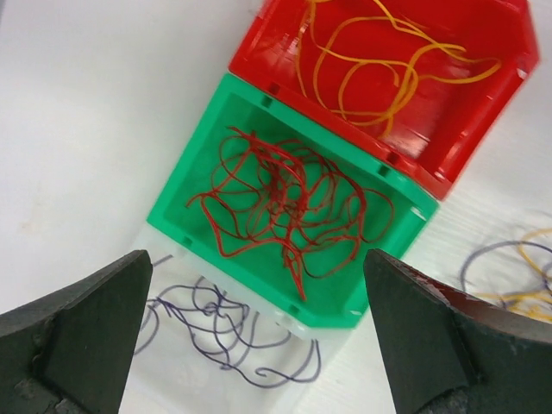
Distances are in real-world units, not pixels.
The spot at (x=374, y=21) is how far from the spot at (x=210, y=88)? About 14.6cm.
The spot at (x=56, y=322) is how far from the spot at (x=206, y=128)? About 19.2cm.
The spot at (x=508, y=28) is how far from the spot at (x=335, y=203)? About 16.8cm.
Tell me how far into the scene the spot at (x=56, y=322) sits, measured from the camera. Estimated at 7.8cm.
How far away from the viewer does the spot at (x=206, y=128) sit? I'd estimate 25.4cm.
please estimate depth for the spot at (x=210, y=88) The depth is 32.8cm.
